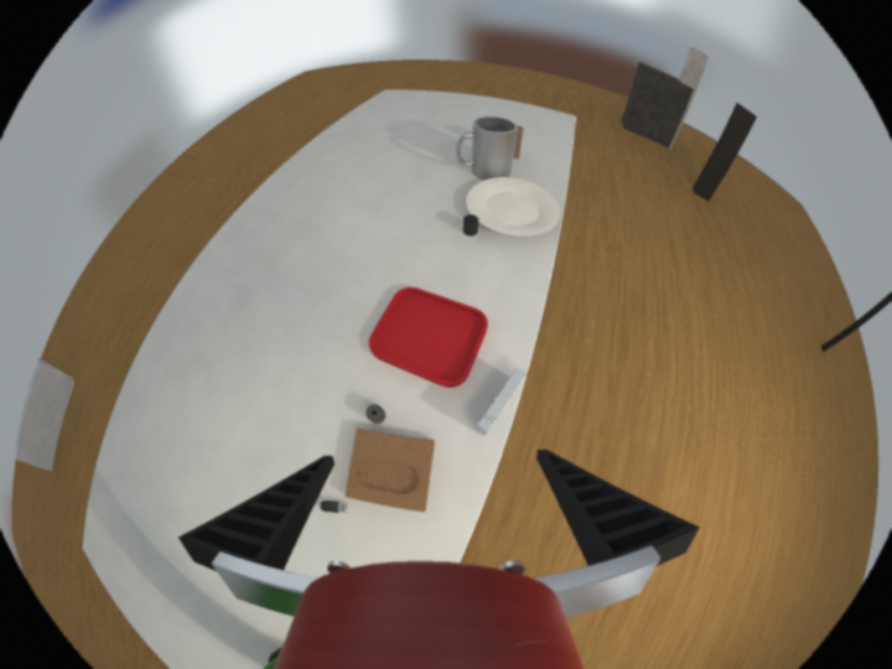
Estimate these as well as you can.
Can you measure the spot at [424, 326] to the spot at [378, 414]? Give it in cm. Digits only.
14.6
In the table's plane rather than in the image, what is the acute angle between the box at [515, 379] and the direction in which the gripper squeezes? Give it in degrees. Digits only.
51
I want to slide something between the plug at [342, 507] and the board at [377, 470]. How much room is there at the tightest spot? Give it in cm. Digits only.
0.9
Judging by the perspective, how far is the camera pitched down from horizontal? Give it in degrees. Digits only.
63
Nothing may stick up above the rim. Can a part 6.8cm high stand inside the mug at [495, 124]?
Yes.
